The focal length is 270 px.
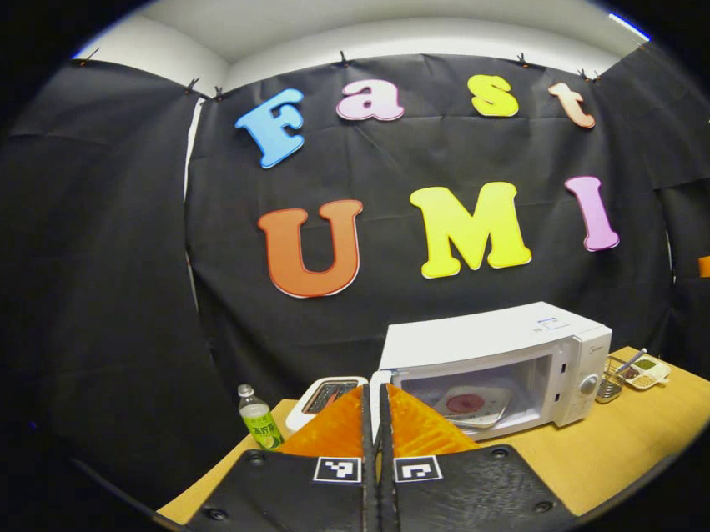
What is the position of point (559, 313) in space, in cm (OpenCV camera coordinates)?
(40.5, 10.8, 40.9)

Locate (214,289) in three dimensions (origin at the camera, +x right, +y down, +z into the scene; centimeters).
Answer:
(-40.6, 7.4, 68.7)

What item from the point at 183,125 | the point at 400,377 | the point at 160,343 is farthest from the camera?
the point at 183,125

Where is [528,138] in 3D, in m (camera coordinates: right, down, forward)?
(0.566, -0.498, 0.655)

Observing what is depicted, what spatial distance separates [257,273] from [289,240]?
138mm

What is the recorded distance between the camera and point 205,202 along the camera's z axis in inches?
27.73

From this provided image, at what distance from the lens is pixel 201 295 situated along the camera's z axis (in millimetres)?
699

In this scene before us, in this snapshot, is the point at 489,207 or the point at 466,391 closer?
the point at 466,391

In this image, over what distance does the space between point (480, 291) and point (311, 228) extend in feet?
1.679

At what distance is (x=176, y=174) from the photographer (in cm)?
63.5

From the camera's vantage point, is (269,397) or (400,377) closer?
(400,377)

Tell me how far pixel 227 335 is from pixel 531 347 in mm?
765

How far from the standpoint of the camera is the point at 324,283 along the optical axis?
0.709 meters

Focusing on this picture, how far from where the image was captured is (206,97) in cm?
72.9

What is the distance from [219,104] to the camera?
0.737 m

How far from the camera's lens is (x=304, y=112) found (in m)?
0.737

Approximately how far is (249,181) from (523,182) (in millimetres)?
838

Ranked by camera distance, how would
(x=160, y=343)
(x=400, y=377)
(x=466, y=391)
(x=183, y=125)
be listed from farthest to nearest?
(x=183, y=125)
(x=160, y=343)
(x=466, y=391)
(x=400, y=377)

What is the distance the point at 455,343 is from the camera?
0.396 m

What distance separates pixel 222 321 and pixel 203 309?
0.069 metres

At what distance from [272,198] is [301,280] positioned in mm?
286

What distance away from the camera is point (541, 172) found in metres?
0.645

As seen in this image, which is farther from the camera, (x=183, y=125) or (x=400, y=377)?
(x=183, y=125)
